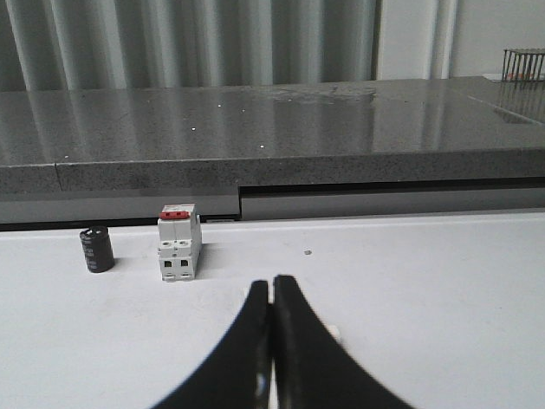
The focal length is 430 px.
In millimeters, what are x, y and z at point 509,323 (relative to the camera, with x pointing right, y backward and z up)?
(217, -397, -109)

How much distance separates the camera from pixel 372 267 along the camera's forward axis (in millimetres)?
485

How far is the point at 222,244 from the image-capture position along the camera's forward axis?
1.774 feet

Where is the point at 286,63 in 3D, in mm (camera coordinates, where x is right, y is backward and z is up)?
(37, -1120, 372)

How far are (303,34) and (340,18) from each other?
0.098 meters

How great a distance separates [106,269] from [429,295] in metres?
0.353

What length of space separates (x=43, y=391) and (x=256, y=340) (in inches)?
13.22

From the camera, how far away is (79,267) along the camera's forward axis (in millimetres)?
500

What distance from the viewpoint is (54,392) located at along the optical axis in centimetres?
34.1

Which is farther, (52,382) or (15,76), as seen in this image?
(15,76)

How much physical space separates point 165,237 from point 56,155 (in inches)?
8.96

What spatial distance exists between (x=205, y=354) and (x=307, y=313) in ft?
1.001

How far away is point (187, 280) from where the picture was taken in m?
0.470

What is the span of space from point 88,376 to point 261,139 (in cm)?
38.1

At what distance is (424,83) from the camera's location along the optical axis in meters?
1.027

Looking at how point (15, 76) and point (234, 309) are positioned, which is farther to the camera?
point (15, 76)

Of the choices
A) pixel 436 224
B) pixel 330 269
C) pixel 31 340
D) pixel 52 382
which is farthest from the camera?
pixel 436 224

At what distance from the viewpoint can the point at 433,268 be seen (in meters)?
0.480

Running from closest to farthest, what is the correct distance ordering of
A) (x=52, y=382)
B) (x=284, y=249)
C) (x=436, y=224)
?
(x=52, y=382), (x=284, y=249), (x=436, y=224)

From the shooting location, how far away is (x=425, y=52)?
1068mm

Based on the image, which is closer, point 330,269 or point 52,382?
point 52,382

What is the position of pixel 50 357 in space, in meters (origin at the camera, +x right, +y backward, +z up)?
(-0.191, -0.373, -0.132)

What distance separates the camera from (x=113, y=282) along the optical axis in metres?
0.471
